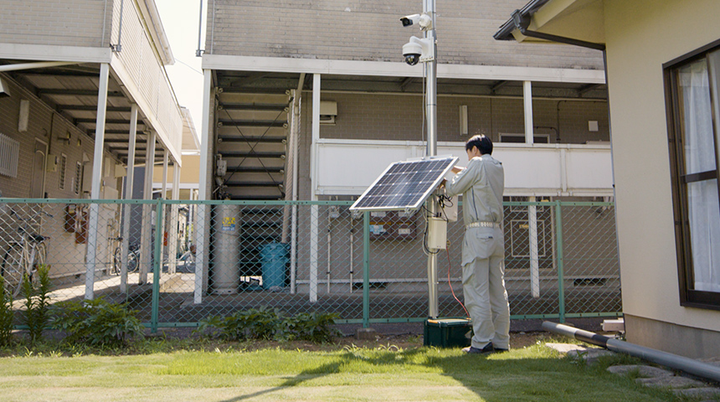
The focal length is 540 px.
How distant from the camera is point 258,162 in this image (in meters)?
11.2

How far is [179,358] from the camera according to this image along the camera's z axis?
14.8ft

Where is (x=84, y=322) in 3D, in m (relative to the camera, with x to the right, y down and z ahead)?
(-2.48, 1.10, 4.90)

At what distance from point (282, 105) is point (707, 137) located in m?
7.63

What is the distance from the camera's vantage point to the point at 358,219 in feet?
33.5

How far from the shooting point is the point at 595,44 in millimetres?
5965

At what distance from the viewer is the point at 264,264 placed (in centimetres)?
975

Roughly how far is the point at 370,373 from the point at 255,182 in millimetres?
7836

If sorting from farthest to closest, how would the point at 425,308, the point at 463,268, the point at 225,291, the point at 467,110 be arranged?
1. the point at 467,110
2. the point at 225,291
3. the point at 425,308
4. the point at 463,268

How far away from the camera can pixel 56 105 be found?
11422 millimetres

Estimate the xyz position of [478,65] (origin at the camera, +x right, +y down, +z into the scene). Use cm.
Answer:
(210, -239, 962)

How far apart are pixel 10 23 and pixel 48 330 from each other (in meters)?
4.95

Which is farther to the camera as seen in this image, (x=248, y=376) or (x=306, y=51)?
(x=306, y=51)

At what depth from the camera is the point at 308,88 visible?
10.5 metres

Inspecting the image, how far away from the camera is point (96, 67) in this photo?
8.66 m

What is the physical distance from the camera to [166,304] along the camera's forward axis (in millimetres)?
8148

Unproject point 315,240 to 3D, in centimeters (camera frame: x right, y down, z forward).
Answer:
(-62, 55, 759)

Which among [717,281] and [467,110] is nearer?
[717,281]

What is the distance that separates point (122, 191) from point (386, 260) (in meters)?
11.3

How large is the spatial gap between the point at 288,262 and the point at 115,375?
5910 mm

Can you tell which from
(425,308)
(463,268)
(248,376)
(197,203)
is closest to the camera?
(248,376)

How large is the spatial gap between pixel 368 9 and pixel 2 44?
575 centimetres
